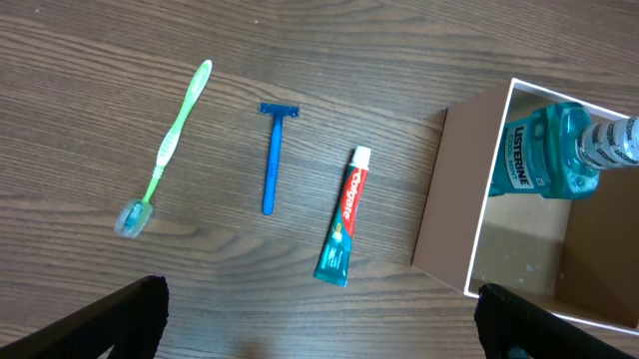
Q1. Would the gripper have to move left or right to meet the mouthwash bottle?
A1. Right

Q2. how far the green toothbrush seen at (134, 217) from gripper fingers
Measure in cm.
A2. Around 26.5 centimetres

Q3. How far forward of the tool tip is the mouthwash bottle, along the tool axis? Measure in cm.
A3. Around 15.6 centimetres

